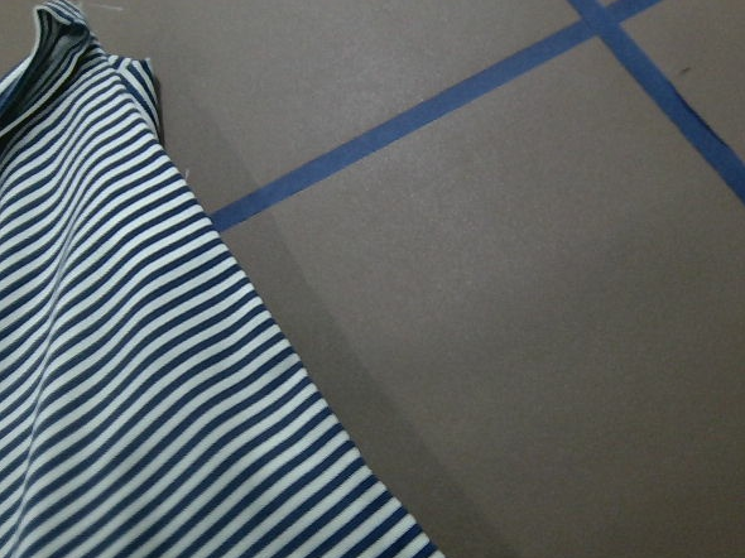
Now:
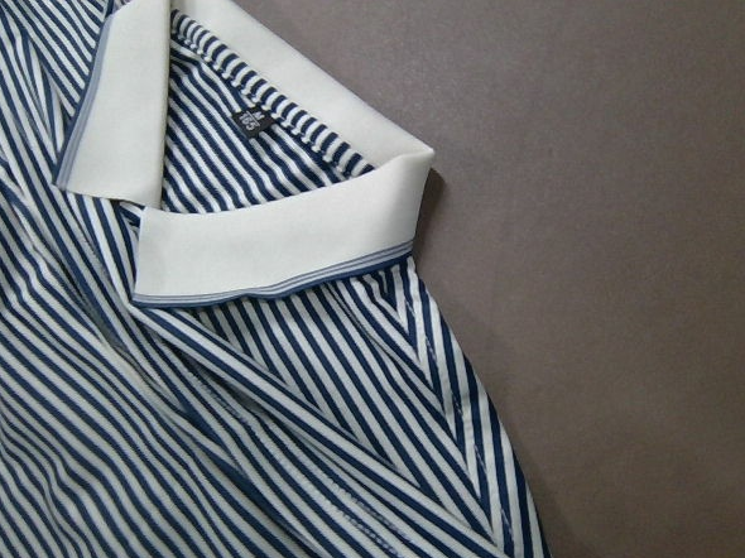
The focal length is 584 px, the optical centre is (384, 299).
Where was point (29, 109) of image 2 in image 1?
out of view
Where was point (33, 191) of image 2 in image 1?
out of view
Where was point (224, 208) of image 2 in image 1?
out of view
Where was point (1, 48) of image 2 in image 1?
out of view
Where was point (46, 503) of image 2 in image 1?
out of view
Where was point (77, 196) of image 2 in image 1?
out of view
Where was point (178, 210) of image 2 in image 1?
out of view
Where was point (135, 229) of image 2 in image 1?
out of view
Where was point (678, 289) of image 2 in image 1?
out of view
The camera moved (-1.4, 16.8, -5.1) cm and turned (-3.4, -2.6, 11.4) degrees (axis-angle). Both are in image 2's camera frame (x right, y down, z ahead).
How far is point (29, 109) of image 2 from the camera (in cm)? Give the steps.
In image 1: out of view, so can't triangulate
Estimated depth ≈ 29.3 cm
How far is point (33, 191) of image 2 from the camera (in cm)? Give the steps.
In image 1: out of view, so can't triangulate
Estimated depth ≈ 27.3 cm
